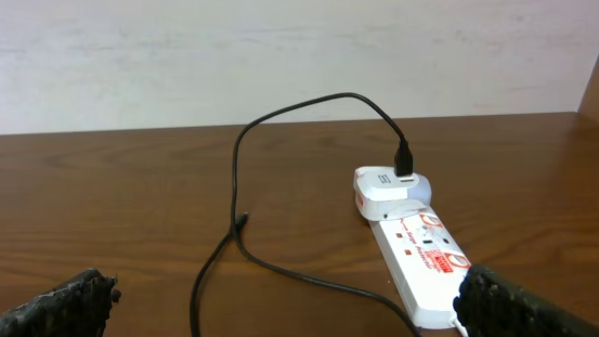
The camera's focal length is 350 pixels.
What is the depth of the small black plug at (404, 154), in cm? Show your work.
True span: about 3.6 cm
Endpoints: (404, 140), (404, 176)
Apparent span = 176 - 140 = 36 px
Depth = focal length * true span / apparent span = 350 * 3.6 / 36 = 35.0 cm
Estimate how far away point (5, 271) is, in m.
0.340
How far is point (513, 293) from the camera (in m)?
0.075
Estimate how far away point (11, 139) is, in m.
0.607
